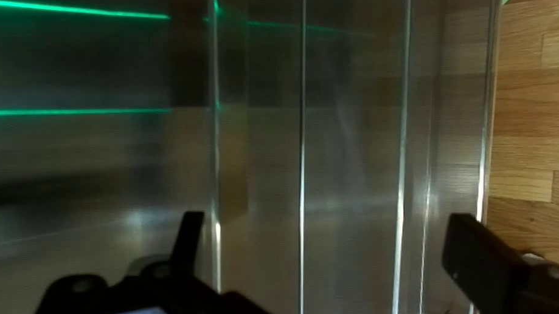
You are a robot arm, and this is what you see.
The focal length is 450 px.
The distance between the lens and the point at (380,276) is 35.9cm.
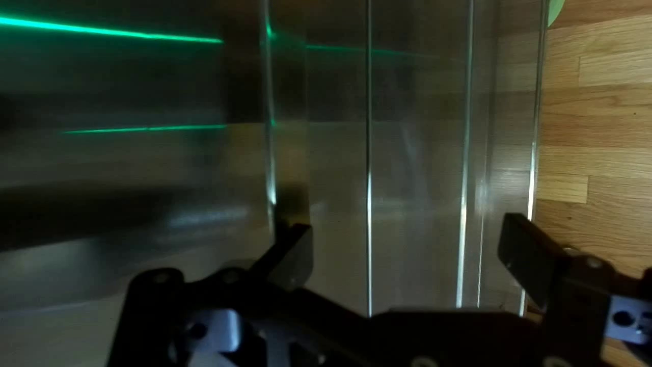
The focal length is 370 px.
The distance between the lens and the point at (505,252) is 15.6cm.
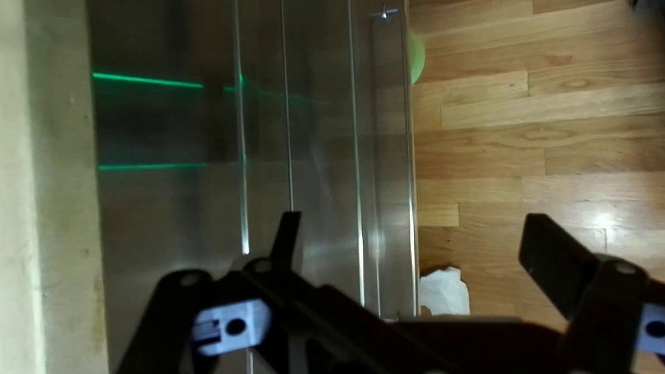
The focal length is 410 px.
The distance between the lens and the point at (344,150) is 43.8cm.
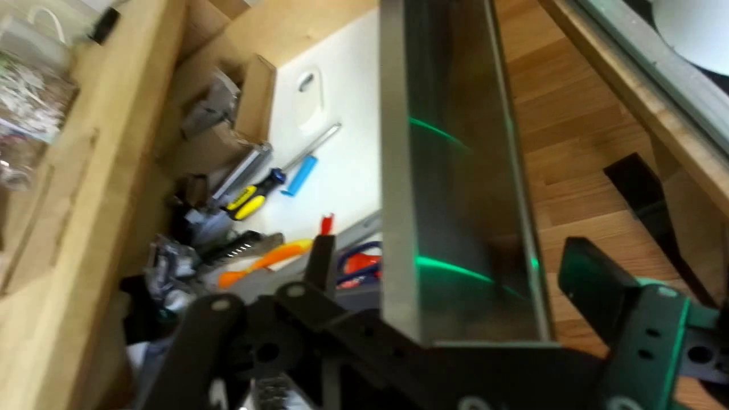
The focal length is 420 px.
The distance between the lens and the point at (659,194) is 79.8cm.
